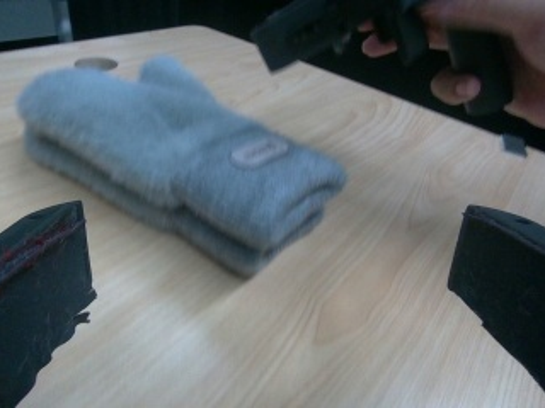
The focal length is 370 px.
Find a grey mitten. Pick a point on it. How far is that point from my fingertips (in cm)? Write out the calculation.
Where the fingertips would meet: pixel (266, 228), depth ≈ 11.4 cm
Grey mitten: pixel (212, 177), depth ≈ 22.9 cm
Forward = object depth - fingertip depth = 22.9 - 11.4 = 11.5 cm
Right of the fingertips ≈ -2.4 cm
Down from the fingertips ≈ -2.4 cm
Straight-line distance = √(forward² + right² + down²) = √(11.5² + (-2.4)² + (-2.4)²) = 12.0 cm
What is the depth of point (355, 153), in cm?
34.5
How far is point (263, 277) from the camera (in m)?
0.215
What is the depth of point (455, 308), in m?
0.213
